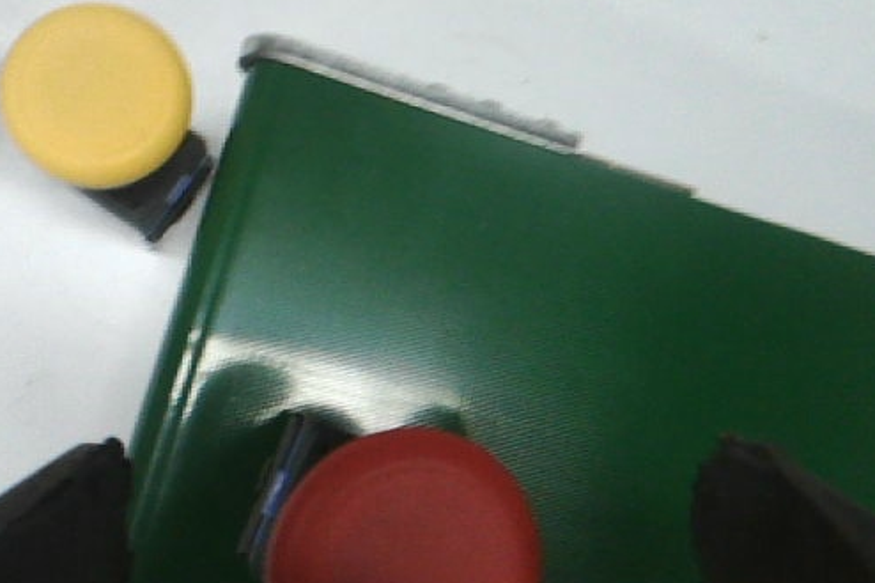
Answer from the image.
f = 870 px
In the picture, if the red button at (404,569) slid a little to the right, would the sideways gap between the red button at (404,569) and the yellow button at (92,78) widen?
Yes.
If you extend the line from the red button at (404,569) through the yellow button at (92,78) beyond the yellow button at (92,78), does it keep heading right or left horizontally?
Left.
